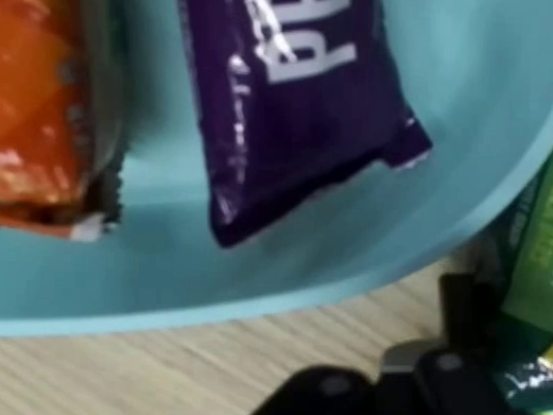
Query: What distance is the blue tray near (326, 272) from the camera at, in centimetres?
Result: roughly 14.8 centimetres
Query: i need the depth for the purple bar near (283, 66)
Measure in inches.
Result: roughly 5.0 inches
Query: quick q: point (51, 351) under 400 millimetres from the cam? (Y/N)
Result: Y
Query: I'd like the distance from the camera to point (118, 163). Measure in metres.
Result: roughly 0.161 metres
